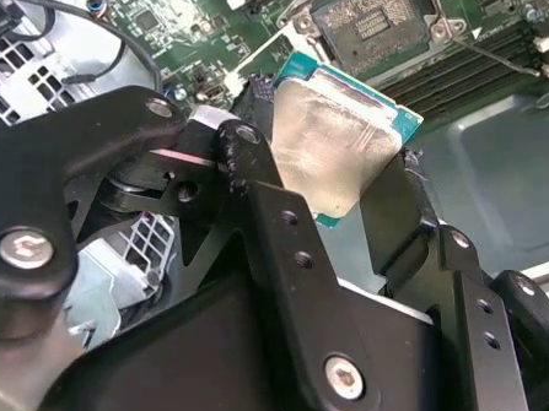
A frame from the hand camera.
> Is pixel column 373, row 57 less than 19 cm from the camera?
no
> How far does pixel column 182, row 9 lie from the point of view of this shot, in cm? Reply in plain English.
From where the picture was taken, pixel column 182, row 9 is about 29.7 cm away.
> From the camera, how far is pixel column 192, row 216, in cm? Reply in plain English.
Relative to the camera, pixel column 192, row 216 sits at a depth of 11.0 cm.
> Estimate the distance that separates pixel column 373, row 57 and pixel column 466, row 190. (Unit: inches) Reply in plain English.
The real-world distance between pixel column 373, row 57 and pixel column 466, row 190 is approximately 4.0 in.
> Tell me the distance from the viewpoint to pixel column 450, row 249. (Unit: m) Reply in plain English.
The distance between the lens and pixel column 450, row 249 is 0.112 m.
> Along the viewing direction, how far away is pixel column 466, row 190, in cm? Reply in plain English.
The range from the camera to pixel column 466, row 190 is 28.6 cm.
